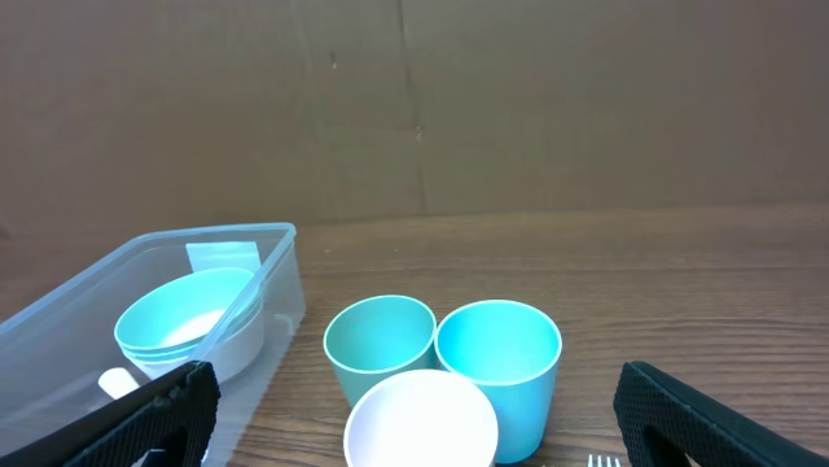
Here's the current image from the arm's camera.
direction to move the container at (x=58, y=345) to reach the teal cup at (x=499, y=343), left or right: right
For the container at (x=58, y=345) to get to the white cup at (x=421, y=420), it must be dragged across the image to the right.
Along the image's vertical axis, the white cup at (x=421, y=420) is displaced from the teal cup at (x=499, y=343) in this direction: down.
